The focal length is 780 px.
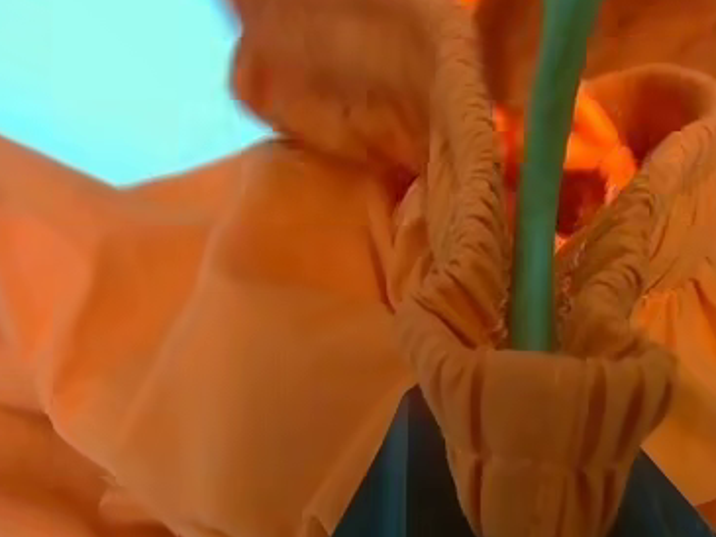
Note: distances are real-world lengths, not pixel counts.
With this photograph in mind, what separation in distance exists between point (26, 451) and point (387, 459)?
14.7cm

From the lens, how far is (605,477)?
5.9 centimetres

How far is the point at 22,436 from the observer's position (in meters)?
0.19

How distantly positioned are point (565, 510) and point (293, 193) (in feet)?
0.39

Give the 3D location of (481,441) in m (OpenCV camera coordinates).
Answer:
(0.009, 0.013, 0.058)

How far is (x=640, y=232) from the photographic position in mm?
73

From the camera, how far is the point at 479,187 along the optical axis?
0.246ft

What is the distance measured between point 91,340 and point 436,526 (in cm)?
12.8

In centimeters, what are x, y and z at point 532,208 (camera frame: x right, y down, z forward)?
(1.7, -0.6, 7.3)

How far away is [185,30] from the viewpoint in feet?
0.88

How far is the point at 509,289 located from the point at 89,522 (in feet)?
0.46

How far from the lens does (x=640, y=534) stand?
6.1 centimetres

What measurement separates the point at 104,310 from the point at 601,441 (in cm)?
13.9

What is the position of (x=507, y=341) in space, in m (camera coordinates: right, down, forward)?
(0.013, 0.007, 0.069)

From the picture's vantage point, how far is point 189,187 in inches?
8.13

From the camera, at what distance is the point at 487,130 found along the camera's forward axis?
81mm

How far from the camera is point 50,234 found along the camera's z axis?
0.601 feet
